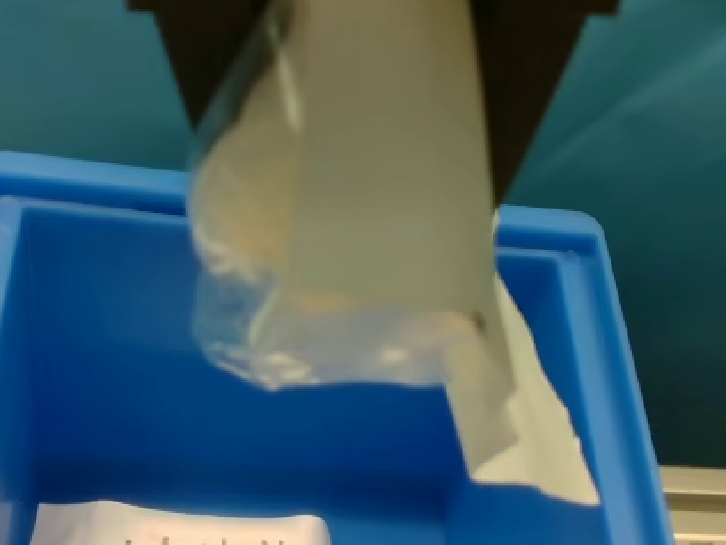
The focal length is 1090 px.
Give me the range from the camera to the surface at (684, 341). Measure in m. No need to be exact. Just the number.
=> 0.56
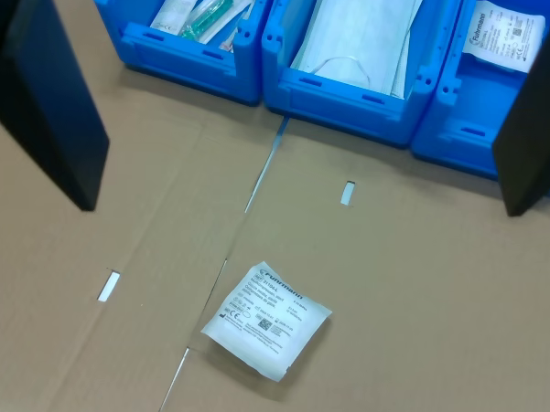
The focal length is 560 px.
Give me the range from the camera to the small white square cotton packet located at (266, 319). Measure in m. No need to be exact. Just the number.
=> 0.43
